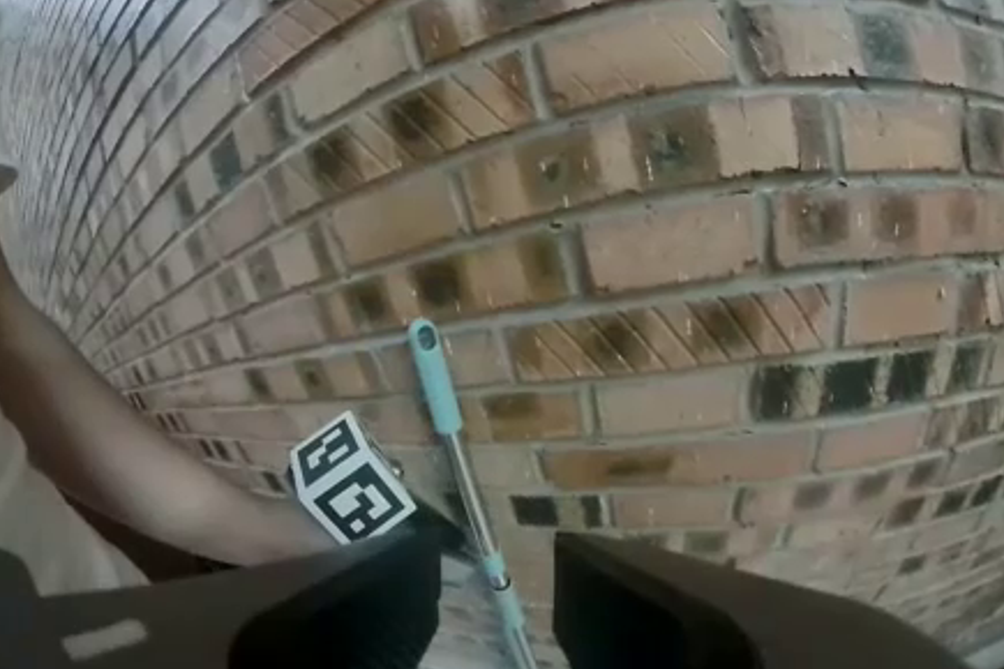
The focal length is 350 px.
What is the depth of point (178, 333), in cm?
41.5
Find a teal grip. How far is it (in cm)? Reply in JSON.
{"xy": [430, 358], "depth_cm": 26.9}
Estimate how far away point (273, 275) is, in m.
0.306
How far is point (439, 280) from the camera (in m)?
0.260
